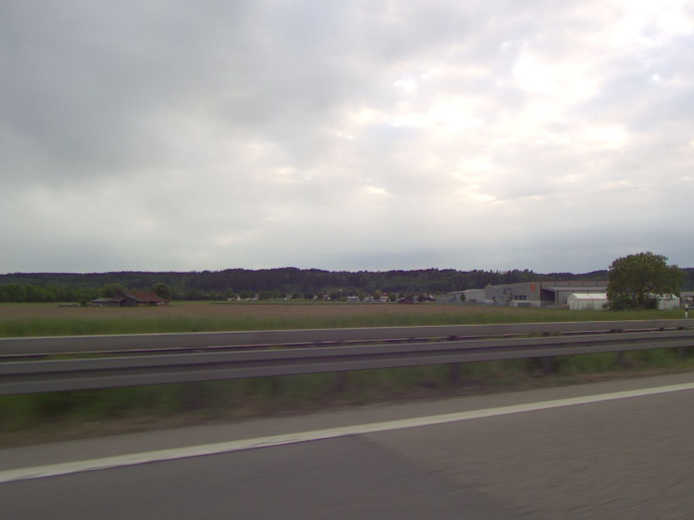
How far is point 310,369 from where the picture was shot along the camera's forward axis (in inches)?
274

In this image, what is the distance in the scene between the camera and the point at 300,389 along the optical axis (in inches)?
282

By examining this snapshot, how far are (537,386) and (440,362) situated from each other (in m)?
1.64

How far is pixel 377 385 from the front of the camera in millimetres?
7814

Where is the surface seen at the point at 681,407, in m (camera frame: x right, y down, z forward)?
(4.39, 1.85, 7.01)

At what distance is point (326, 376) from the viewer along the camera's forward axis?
801 cm

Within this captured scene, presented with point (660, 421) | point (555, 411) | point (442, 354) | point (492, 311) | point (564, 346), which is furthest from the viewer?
point (492, 311)

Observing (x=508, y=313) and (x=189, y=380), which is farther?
(x=508, y=313)

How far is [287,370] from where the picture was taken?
6.84 m

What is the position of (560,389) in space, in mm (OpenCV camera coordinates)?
(3199, 1860, 8106)

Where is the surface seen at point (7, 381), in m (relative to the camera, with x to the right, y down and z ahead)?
(-3.30, 1.15, 5.56)

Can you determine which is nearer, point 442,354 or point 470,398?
point 470,398

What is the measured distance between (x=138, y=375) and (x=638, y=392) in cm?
684

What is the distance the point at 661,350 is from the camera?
11562 mm

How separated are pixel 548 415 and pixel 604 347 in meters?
3.77

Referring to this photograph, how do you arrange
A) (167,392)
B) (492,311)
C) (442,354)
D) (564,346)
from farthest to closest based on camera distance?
(492,311) → (564,346) → (442,354) → (167,392)

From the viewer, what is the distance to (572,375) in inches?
362

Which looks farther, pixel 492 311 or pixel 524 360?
pixel 492 311

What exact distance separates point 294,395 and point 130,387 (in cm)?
196

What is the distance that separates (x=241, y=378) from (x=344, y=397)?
1409 mm

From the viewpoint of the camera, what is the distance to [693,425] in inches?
233

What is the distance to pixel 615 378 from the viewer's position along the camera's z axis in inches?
359

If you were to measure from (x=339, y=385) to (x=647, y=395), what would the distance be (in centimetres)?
438
